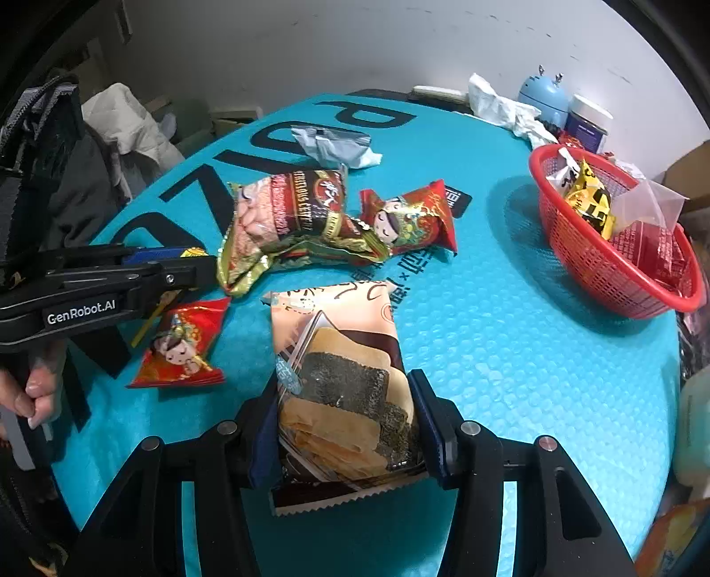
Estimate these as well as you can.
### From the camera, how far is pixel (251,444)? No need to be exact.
7 cm

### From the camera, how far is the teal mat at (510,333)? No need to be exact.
13 cm

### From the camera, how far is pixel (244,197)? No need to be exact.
14 cm

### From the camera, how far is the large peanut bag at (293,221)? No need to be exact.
13 cm

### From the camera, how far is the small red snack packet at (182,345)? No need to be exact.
11 cm

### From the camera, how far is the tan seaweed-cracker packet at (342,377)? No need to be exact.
10 cm

